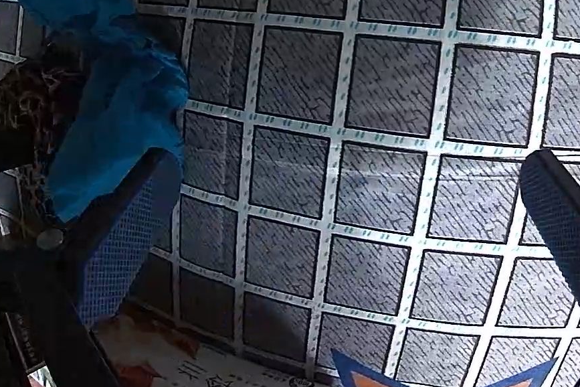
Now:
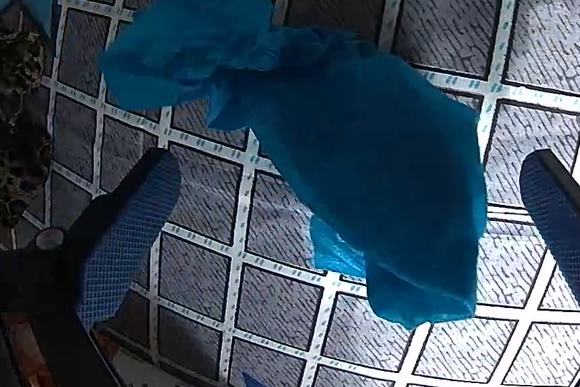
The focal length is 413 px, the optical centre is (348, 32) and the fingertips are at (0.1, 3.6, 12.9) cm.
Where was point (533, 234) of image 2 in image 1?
out of view
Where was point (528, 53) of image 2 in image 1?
[573, 11]
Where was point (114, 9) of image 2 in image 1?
[188, 9]
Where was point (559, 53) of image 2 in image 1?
out of view
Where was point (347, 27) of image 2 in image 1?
[417, 2]
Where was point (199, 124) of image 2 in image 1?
[285, 105]
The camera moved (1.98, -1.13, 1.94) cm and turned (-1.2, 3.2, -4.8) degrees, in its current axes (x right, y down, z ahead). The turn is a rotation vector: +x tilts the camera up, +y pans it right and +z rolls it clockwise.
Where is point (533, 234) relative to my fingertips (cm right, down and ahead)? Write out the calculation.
Same point in image 1: out of view, so can't triangulate
Depth: about 12.6 cm
Right of the camera: about 6.7 cm
Down from the camera: about 7.3 cm
From the fingertips = (right, down, depth) - fingertips = (6.7, 7.3, 12.6) - (0.1, 3.6, 12.9) = (6.6, 3.7, -0.3) cm
Between the fingers? no
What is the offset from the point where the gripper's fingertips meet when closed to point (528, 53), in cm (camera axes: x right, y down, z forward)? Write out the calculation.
Same point in image 1: (573, 11)
Lens distortion: large, but it mostly cancels out here
With the camera's turn undone = (573, 11) rotated by (1.2, -3.2, 4.8) degrees = (545, 20)
Shift in y = 20 - 53 = -33 px
Pixels from centre = 20 - 32 = -12 px
Depth = (focal length * move down - pixels from centre * move ahead) / shift = (413 * (-1.13) - (-12) * 1.94) / (-33) = (-466.69 - (-23.28)) / (-33) = -443.41 / (-33) = 13.4 cm
Right of the camera: about 6.3 cm
Down from the camera: about 0.7 cm
From the fingertips = (right, down, depth) - fingertips = (6.3, 0.7, 13.4) - (0.1, 3.6, 12.9) = (6.2, -2.9, 0.5) cm
Between the fingers? no
